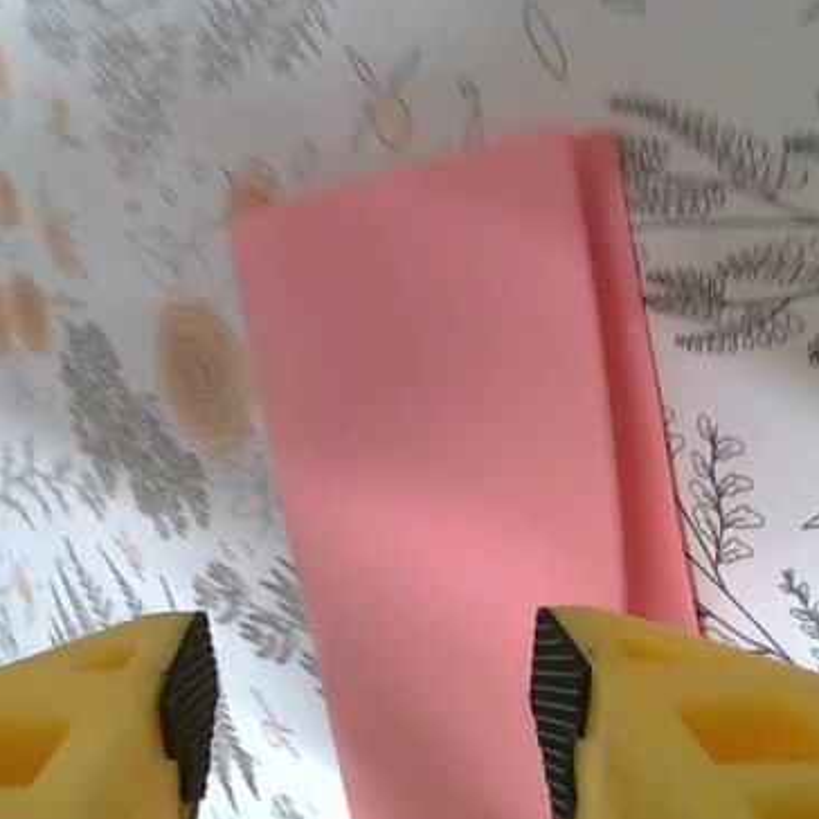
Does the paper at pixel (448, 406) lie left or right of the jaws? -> right
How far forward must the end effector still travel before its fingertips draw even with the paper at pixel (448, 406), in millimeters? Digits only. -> 68
